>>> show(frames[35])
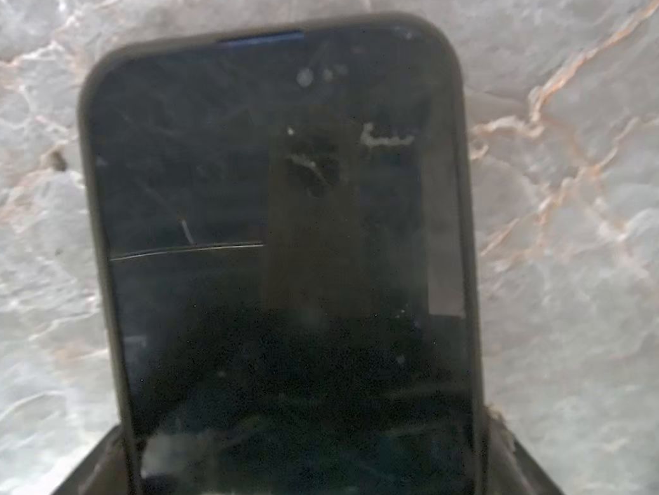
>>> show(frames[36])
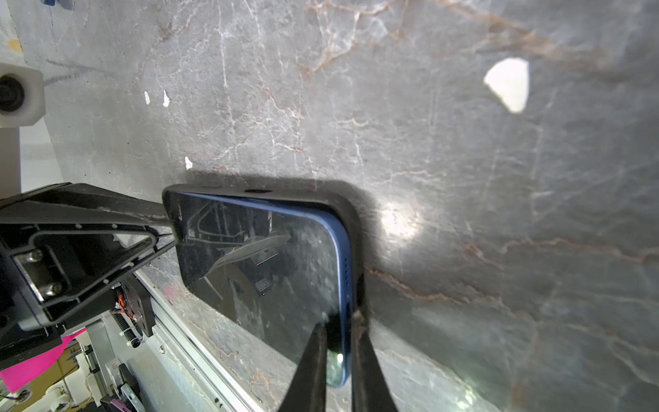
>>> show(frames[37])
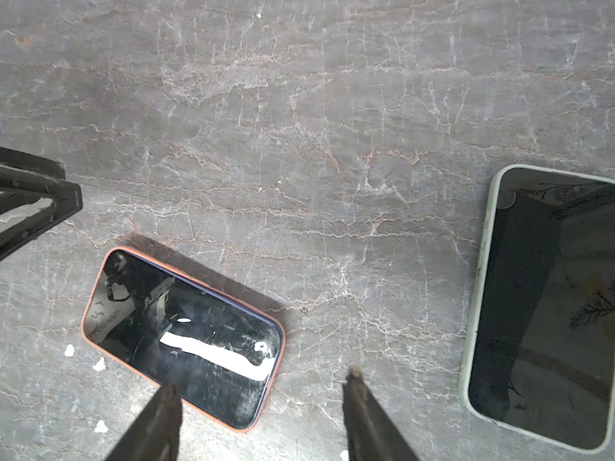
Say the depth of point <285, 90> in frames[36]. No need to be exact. Approx. 101 millimeters
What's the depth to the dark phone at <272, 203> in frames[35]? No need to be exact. Approx. 82 millimeters
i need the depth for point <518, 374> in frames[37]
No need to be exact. Approx. 219 millimeters
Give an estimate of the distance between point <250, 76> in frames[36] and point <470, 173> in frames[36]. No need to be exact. Approx. 100 millimeters
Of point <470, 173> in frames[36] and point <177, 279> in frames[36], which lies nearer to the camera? Point <470, 173> in frames[36]
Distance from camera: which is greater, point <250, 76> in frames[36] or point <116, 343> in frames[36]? Point <116, 343> in frames[36]
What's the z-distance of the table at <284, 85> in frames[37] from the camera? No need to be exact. Approx. 263 millimeters
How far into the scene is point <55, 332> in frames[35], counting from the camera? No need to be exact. Approx. 100 millimeters
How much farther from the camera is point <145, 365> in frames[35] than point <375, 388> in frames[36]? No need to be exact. 22 millimeters
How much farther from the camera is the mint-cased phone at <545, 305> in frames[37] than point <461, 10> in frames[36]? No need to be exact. 164 millimeters
